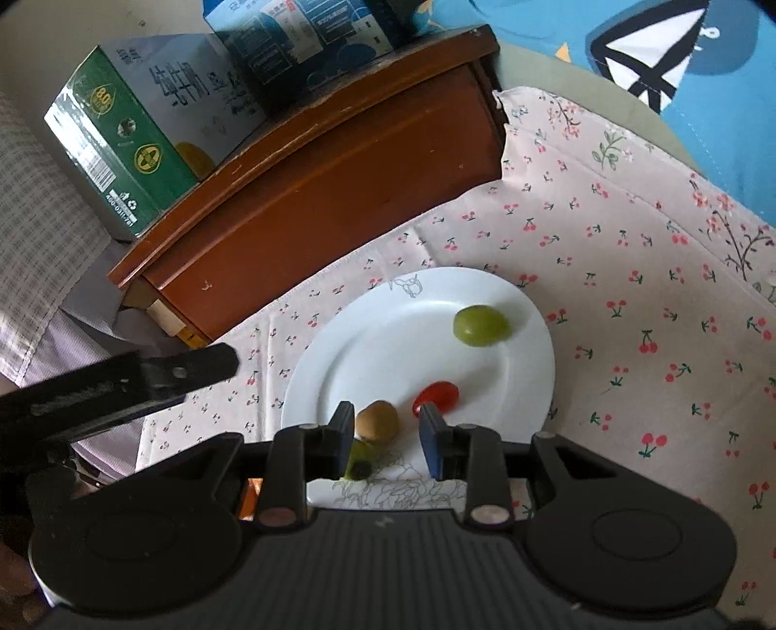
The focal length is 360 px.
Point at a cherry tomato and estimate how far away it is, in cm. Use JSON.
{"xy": [443, 390], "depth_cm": 21.4}
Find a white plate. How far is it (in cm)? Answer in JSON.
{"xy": [389, 344], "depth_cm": 28.1}
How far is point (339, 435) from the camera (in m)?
0.102
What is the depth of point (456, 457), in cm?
9.4
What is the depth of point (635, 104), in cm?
13.8
